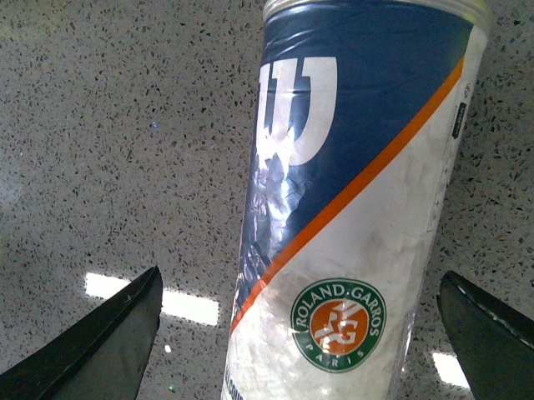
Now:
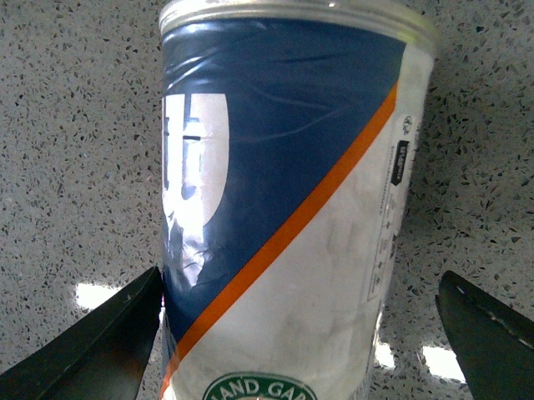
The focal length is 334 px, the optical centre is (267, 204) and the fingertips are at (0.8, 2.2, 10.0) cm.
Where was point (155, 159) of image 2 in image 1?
[219, 130]
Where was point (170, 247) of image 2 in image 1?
[268, 183]
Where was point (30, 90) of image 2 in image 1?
[109, 67]
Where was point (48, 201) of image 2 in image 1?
[118, 166]
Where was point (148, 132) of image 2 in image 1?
[214, 105]
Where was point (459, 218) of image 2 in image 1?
[490, 188]
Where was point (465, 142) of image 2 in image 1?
[498, 121]
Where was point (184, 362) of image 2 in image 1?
[278, 275]
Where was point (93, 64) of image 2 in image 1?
[168, 45]
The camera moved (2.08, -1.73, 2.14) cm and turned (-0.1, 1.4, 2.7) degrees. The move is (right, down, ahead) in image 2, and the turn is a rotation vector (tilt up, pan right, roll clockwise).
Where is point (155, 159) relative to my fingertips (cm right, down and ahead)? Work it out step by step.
Match in image 1: (219, 130)
Lens distortion: small
Without the rotation = (219, 130) rotated by (0.1, -1.4, -2.7) degrees = (207, 132)
Disparity in x = 207 - 155 = 52 px
Pixels from centre = 207 - 267 = -60 px
Depth = (focal length * move right - pixels from centre * move ahead) / disparity = (334 * 2.08 - (-60) * 2.14) / 52 = (694.72 - (-128.4)) / 52 = 823.12 / 52 = 15.8 cm
Right of the camera = (x - centre x) * depth / focal length = (155 - 267) * 15.8 / 334 = -5.3 cm
Down from the camera = (y - centre y) * depth / focal length = (159 - 204) * 15.8 / 334 = -2.1 cm
From the fingertips = (right, down, depth) - fingertips = (-5.3, -2.1, 15.8) - (0.8, 2.2, 10.0) = (-6.1, -4.3, 5.8) cm
Between the fingers? no
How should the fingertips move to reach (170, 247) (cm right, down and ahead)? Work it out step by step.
Match in image 1: (268, 183)
Lens distortion: small
Without the rotation = (268, 183) rotated by (0.1, -1.4, -2.7) degrees = (259, 183)
Disparity in x = 259 - 170 = 89 px
Pixels from centre = 259 - 267 = -8 px
Depth = (focal length * move right - pixels from centre * move ahead) / disparity = (334 * 2.08 - (-8) * 2.14) / 89 = (694.72 - (-17.12)) / 89 = 711.84 / 89 = 8.0 cm
Right of the camera = (x - centre x) * depth / focal length = (170 - 267) * 8.0 / 334 = -2.3 cm
Down from the camera = (y - centre y) * depth / focal length = (247 - 204) * 8.0 / 334 = 1.0 cm
From the fingertips = (right, down, depth) - fingertips = (-2.3, 1.0, 8.0) - (0.8, 2.2, 10.0) = (-3.1, -1.2, -2.0) cm
Between the fingers? no
